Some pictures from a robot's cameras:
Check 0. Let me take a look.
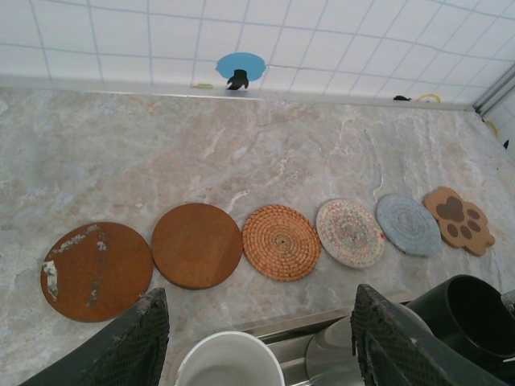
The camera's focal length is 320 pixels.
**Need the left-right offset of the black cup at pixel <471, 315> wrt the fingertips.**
right by 22.5 cm

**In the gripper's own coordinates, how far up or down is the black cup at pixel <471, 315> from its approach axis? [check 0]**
down by 19.2 cm

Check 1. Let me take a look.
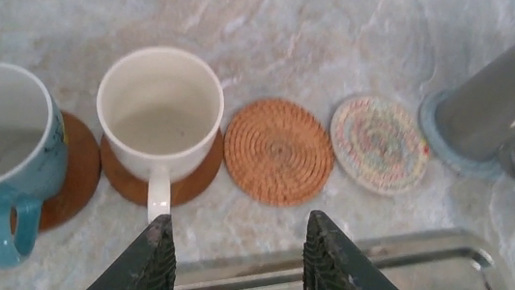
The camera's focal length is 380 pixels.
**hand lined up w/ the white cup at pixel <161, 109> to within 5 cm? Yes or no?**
no

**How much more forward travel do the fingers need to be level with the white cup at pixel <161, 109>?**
20.8 cm

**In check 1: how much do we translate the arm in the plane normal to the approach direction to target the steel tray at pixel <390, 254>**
right by 13.5 cm / down by 19.8 cm

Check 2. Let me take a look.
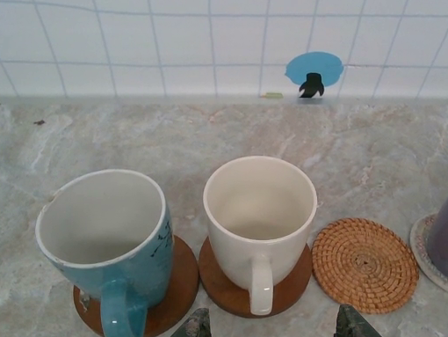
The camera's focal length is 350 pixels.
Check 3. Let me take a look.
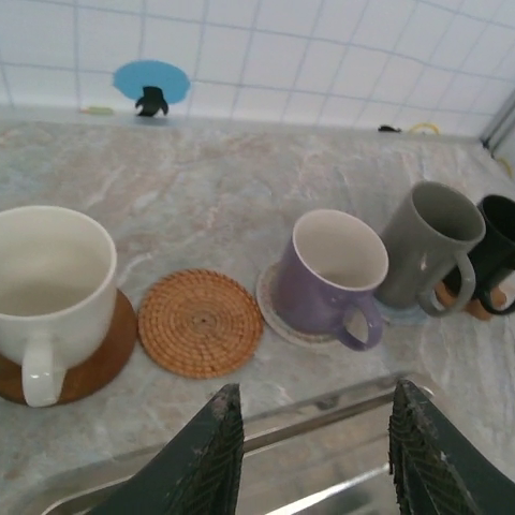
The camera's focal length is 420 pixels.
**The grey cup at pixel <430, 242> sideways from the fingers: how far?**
right by 10.3 cm

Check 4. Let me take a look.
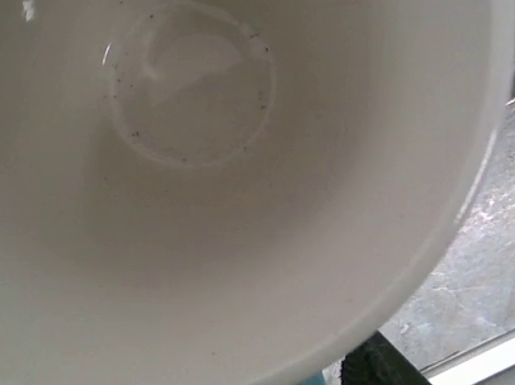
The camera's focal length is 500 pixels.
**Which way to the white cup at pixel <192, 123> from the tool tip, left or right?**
left

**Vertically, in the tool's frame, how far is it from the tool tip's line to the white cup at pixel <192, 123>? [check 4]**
up by 2.1 cm

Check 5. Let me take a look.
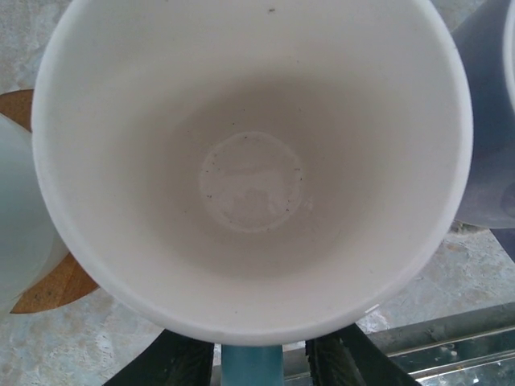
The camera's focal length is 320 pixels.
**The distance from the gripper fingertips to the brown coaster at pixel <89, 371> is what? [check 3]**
27.3 cm

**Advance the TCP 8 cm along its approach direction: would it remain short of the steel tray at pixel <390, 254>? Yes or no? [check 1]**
yes

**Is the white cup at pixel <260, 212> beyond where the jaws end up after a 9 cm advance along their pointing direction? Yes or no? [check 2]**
yes

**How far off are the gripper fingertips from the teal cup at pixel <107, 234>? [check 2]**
22.9 cm

